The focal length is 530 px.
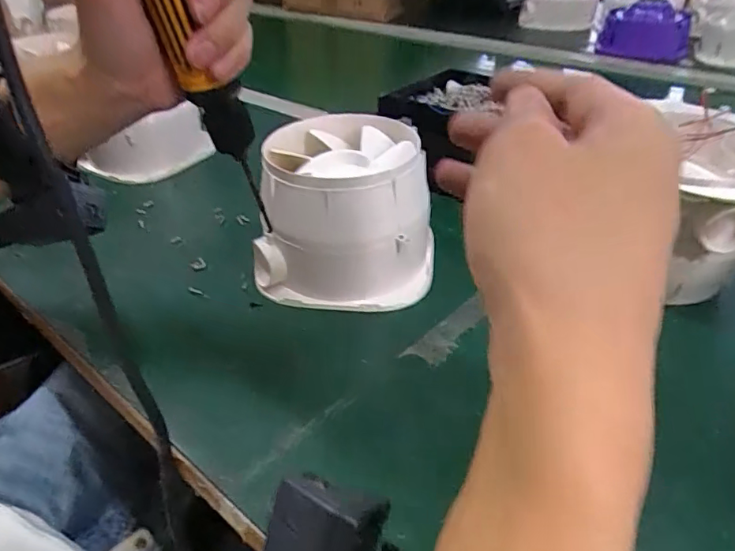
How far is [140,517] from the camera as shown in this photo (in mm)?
449

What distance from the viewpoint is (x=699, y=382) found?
30.9 cm

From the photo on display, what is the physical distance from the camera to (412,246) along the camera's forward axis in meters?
0.370

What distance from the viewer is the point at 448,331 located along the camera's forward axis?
1.171ft

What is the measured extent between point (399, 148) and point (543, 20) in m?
0.724

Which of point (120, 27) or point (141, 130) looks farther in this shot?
point (141, 130)

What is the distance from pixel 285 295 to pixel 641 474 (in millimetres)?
303

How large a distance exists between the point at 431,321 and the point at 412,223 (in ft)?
0.225

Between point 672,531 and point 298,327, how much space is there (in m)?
0.238

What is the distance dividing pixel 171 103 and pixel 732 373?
0.367 metres

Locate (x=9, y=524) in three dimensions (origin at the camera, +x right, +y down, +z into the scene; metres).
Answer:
(-0.261, 0.182, 0.373)

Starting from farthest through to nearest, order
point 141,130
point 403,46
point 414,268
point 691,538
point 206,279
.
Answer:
point 403,46 > point 141,130 > point 206,279 > point 414,268 > point 691,538

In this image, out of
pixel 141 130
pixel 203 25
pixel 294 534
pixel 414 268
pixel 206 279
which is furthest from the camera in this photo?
pixel 141 130

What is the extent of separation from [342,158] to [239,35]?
0.134 m

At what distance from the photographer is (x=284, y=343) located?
360mm

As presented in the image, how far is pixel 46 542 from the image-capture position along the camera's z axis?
0.365 meters

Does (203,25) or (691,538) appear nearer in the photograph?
(691,538)

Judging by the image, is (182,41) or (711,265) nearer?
(182,41)

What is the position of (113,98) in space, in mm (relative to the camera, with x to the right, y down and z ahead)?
(-142, -99, 293)

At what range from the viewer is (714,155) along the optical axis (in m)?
0.385

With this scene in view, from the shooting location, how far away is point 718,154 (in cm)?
38.2

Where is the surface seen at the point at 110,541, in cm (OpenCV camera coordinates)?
(-21.8, 22.5, 43.5)

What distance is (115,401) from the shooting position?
322 mm
